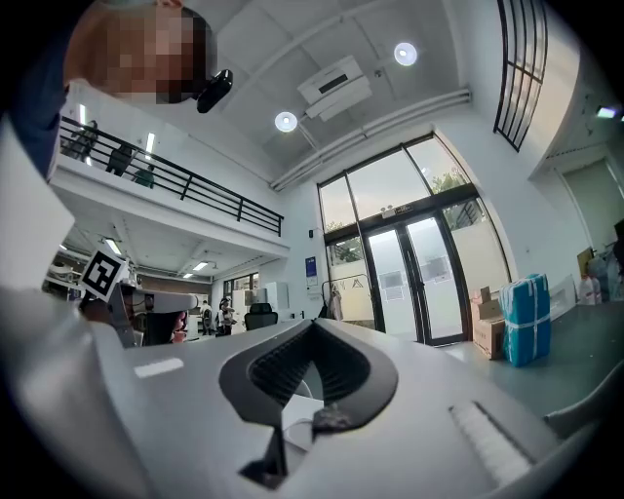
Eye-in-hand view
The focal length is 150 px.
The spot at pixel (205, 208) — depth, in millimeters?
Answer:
Estimated at 2429 millimeters.
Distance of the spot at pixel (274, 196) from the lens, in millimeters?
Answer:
Close to 4194 millimeters.
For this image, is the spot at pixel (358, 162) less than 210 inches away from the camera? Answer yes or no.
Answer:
Yes
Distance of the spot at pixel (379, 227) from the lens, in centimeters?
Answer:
Roughly 276.5 centimeters.
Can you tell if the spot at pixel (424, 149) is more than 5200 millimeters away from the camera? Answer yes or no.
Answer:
No
